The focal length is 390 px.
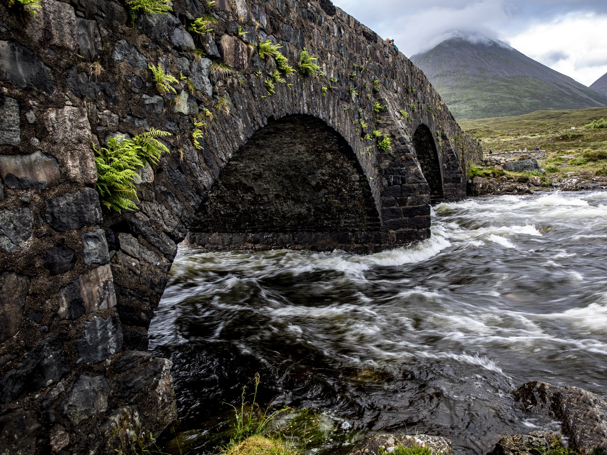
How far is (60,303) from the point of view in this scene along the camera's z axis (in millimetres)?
2516

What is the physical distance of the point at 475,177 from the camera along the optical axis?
22.0 metres

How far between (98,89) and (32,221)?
3.94ft

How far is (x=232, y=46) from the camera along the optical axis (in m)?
4.67

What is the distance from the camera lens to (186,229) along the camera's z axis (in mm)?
3745

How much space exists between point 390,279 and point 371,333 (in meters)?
3.10

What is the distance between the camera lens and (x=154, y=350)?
199 inches

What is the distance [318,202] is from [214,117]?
18.9 feet

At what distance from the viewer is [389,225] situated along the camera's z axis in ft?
32.3

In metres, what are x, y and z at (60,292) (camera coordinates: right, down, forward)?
(-1.54, 0.41, 2.52)

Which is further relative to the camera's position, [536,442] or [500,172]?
[500,172]

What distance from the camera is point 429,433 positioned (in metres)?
3.06

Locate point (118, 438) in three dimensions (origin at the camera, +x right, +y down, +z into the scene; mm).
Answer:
(-1268, 1443, 2716)

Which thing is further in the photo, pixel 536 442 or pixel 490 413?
pixel 490 413

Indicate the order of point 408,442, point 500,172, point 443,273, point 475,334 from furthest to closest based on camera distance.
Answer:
point 500,172
point 443,273
point 475,334
point 408,442

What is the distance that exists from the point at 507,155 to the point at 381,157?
2646 centimetres

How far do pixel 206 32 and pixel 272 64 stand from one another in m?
1.43

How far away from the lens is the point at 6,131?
7.56 ft

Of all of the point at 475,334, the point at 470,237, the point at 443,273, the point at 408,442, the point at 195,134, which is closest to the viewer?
the point at 408,442

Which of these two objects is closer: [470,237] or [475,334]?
[475,334]

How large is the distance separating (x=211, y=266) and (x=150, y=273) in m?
6.45

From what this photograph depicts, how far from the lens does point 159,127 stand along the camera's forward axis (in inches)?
142

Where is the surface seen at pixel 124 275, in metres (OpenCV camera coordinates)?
(-1.47, 0.39, 3.25)
